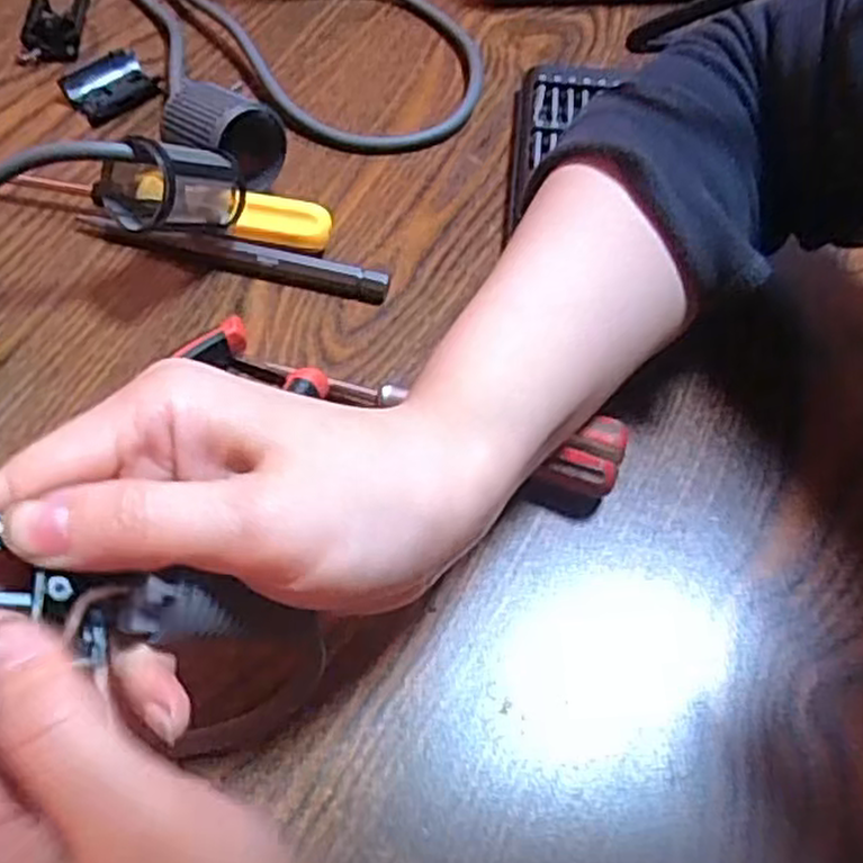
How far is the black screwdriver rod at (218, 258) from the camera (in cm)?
34.6
